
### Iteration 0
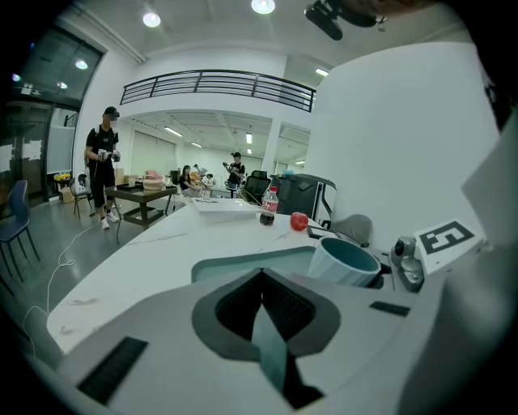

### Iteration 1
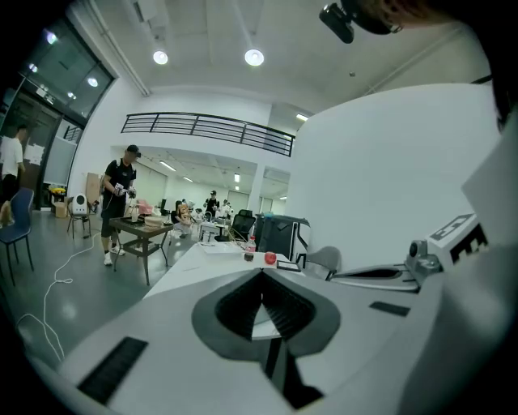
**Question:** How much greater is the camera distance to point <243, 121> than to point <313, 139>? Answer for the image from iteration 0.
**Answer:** Around 0.6 metres

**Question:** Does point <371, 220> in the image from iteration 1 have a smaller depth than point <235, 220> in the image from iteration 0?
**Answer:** No

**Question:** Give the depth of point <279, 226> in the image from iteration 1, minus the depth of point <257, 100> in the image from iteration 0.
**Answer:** -0.7 metres

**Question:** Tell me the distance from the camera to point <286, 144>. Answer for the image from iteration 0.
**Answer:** Around 4.2 metres

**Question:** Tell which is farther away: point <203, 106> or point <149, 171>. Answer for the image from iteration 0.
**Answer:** Point <149, 171>

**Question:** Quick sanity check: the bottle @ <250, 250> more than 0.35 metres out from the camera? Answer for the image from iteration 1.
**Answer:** Yes

